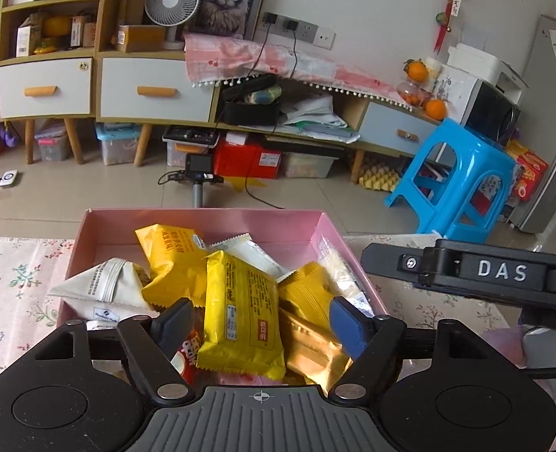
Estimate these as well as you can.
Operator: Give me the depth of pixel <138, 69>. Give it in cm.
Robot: 74.9
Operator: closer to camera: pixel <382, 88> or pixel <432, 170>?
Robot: pixel <382, 88>
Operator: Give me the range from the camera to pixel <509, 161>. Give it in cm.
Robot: 85.3
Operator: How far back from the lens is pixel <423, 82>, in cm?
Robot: 121.7
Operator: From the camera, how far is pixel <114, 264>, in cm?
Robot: 19.7
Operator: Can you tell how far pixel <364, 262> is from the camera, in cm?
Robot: 15.7
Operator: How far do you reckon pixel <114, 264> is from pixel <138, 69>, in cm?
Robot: 79.9
